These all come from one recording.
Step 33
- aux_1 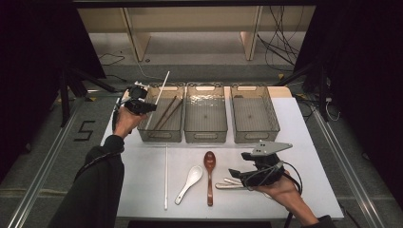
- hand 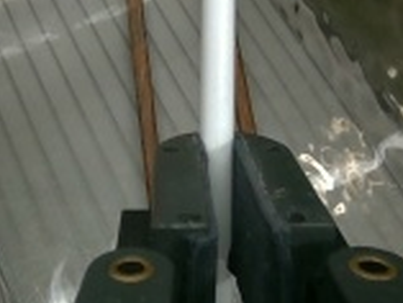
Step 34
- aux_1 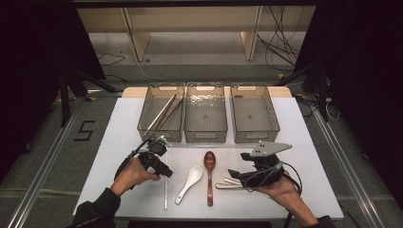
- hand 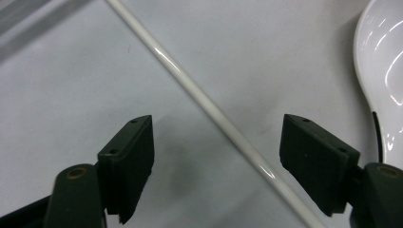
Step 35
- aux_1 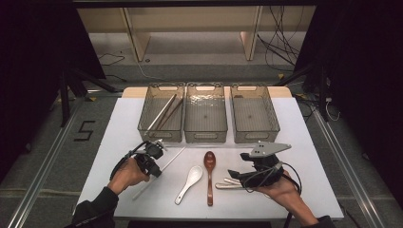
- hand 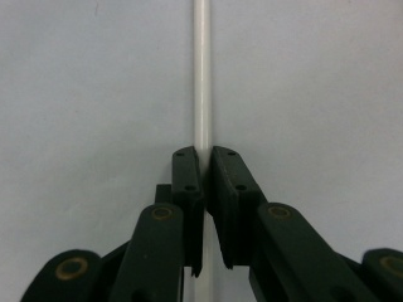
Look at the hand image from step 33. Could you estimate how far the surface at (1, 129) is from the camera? 21.7cm.
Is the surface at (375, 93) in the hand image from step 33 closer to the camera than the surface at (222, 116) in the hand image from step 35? No.
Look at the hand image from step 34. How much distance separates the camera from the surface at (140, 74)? 11.3cm.
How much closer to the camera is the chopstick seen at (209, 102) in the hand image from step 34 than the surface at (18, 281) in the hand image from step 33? 7.7cm.
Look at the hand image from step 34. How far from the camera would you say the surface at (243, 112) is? 11.9cm.
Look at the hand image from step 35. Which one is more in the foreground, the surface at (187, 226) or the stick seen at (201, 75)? The surface at (187, 226).
